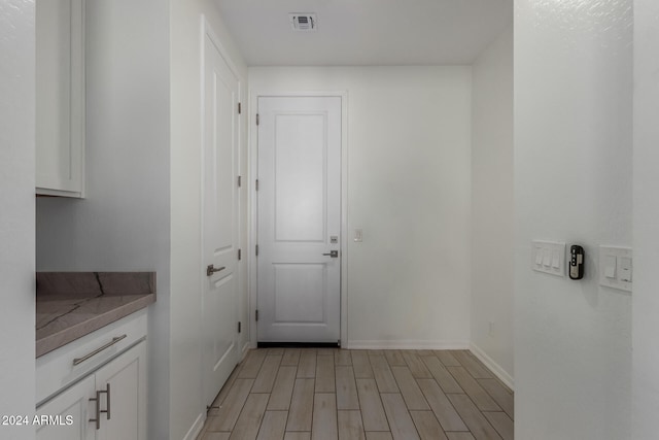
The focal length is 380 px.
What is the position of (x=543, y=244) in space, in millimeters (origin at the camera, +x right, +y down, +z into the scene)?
(753, 87, 1327)

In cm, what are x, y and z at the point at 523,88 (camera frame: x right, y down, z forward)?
(74, -50, 144)

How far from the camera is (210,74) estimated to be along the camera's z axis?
2.35m

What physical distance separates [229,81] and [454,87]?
2011 mm

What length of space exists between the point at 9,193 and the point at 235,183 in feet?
7.85

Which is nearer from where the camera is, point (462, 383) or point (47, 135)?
point (47, 135)

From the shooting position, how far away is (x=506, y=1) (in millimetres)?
2477

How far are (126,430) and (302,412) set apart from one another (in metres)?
1.12

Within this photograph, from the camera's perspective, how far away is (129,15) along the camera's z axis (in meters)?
1.69

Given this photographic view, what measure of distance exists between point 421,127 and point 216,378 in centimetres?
266

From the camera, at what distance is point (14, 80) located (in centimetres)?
65

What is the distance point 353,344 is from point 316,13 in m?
2.73

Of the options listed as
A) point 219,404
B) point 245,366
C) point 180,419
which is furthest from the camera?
point 245,366

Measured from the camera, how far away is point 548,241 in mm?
1304

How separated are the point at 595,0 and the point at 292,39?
2.27 m

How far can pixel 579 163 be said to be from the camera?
1154mm

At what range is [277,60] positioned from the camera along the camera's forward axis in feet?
11.0

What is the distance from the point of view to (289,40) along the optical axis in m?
2.97

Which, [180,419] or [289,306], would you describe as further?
[289,306]

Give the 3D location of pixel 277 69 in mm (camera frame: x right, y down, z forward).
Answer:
(-480, -1387, 3473)

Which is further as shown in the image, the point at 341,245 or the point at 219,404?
the point at 341,245

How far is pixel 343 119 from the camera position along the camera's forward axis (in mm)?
3463

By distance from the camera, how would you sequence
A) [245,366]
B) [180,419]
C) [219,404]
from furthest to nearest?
[245,366] > [219,404] > [180,419]
